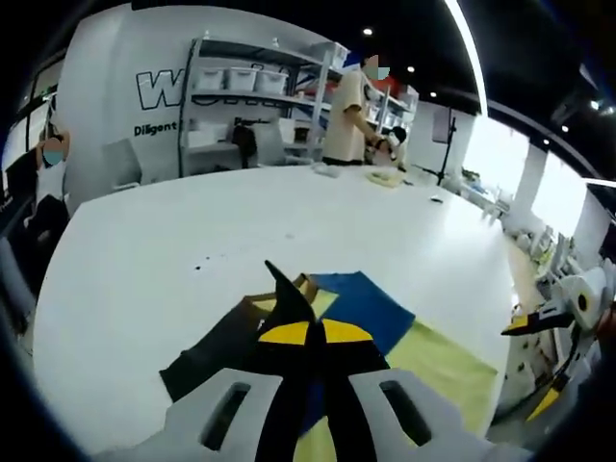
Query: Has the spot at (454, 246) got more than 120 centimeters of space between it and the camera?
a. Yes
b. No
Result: b. No
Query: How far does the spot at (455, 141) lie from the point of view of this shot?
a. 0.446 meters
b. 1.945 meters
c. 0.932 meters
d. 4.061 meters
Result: d. 4.061 meters
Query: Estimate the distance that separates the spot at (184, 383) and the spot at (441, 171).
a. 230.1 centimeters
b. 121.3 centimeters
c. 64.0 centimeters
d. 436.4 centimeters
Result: a. 230.1 centimeters
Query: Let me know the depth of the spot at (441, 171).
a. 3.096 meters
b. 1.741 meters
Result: b. 1.741 meters
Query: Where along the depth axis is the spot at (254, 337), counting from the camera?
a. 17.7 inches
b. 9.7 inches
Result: b. 9.7 inches
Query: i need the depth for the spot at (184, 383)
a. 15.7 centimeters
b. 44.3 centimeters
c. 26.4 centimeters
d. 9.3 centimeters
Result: a. 15.7 centimeters
